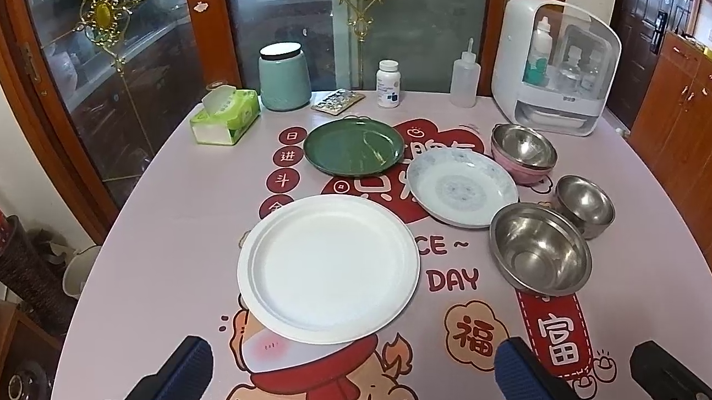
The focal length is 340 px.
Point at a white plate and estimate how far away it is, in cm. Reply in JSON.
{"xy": [328, 268], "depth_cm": 43.2}
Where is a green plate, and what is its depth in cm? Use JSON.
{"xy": [353, 146], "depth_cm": 59.1}
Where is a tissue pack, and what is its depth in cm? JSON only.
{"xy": [224, 115], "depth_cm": 59.8}
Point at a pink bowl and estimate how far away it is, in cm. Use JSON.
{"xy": [523, 150], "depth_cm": 52.8}
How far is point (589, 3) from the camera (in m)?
0.50
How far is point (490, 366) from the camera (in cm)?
34.3
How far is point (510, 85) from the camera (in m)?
0.60
